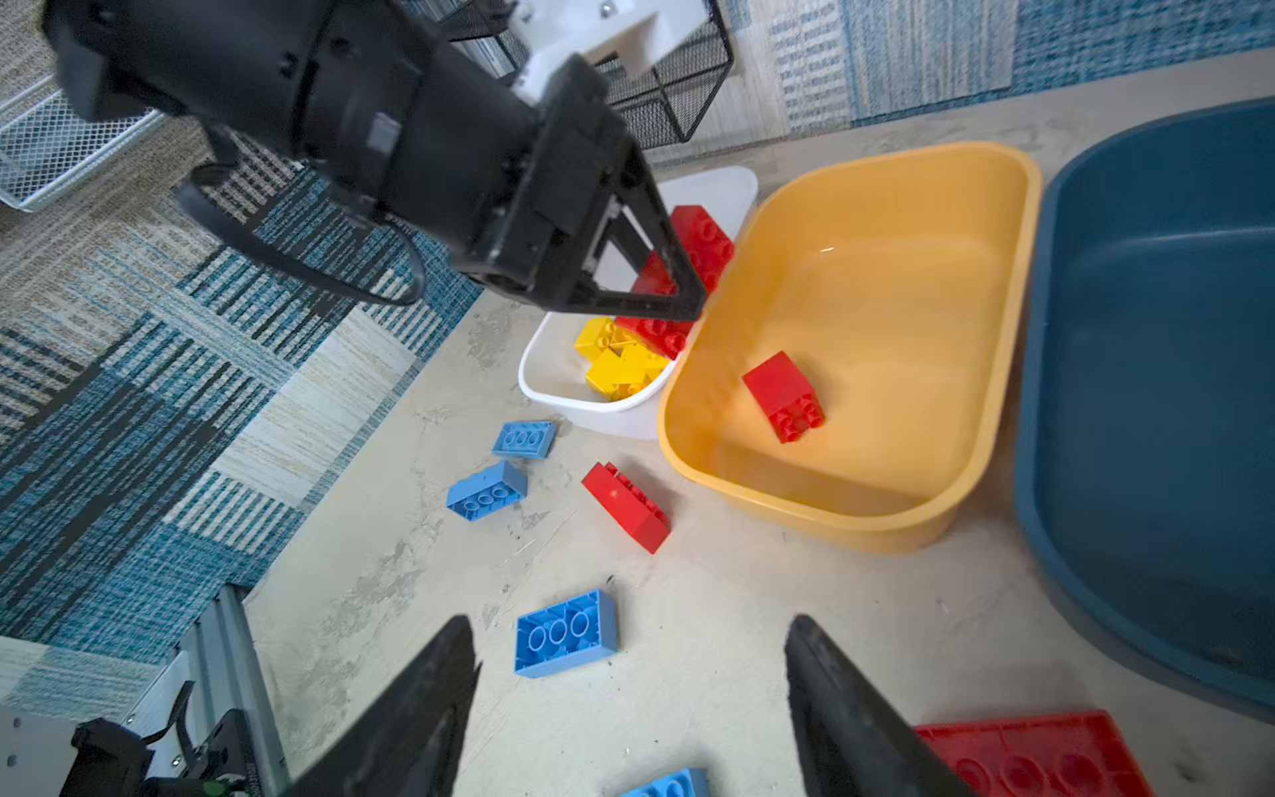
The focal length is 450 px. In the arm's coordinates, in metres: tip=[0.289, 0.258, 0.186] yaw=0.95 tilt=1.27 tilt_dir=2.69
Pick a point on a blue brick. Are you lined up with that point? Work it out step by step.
Blue brick: pixel (524, 441)
Going straight down, the gripper lands at: (814, 759)
Gap right in the picture: about -0.197 m
Gap up in the picture: about 0.229 m
Picture right, in the arm's axes = (cos(yaw), sin(yaw)) = (cos(0.95), sin(0.95)) = (0.582, 0.813)
Picture up, in the arm's axes = (-sin(yaw), cos(yaw)) = (-0.813, 0.582)
Move = gap right * picture right + gap up * picture up = -0.197 * (0.582, 0.813) + 0.229 * (-0.813, 0.582) = (-0.301, -0.027) m
New position = tip + move = (0.289, 0.258) + (-0.301, -0.027) = (-0.012, 0.231) m
Distance to move = sqrt((-0.301)^2 + (-0.027)^2) = 0.302 m
Lined up (within 0.02 m)? 0.302 >= 0.02, so no
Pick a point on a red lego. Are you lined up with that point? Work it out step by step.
Red lego: pixel (621, 499)
Going straight down, the gripper lands at: (814, 759)
Gap right in the picture: about -0.084 m
Gap up in the picture: about 0.131 m
Picture right, in the arm's axes = (cos(yaw), sin(yaw)) = (cos(0.95), sin(0.95)) = (0.582, 0.813)
Picture up, in the arm's axes = (-sin(yaw), cos(yaw)) = (-0.813, 0.582)
Move = gap right * picture right + gap up * picture up = -0.084 * (0.582, 0.813) + 0.131 * (-0.813, 0.582) = (-0.155, 0.008) m
New position = tip + move = (0.289, 0.258) + (-0.155, 0.008) = (0.134, 0.266) m
Distance to move = sqrt((-0.155)^2 + 0.008^2) = 0.155 m
Lined up (within 0.02 m)? 0.155 >= 0.02, so no
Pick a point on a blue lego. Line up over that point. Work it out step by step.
Blue lego: pixel (568, 635)
Going straight down, the gripper lands at: (814, 759)
Gap right in the picture: about -0.128 m
Gap up in the picture: about 0.062 m
Picture right, in the arm's axes = (cos(yaw), sin(yaw)) = (cos(0.95), sin(0.95)) = (0.582, 0.813)
Picture up, in the arm's axes = (-sin(yaw), cos(yaw)) = (-0.813, 0.582)
Move = gap right * picture right + gap up * picture up = -0.128 * (0.582, 0.813) + 0.062 * (-0.813, 0.582) = (-0.125, -0.068) m
New position = tip + move = (0.289, 0.258) + (-0.125, -0.068) = (0.164, 0.190) m
Distance to move = sqrt((-0.125)^2 + (-0.068)^2) = 0.142 m
Lined up before moving (within 0.02 m)? 0.142 >= 0.02, so no
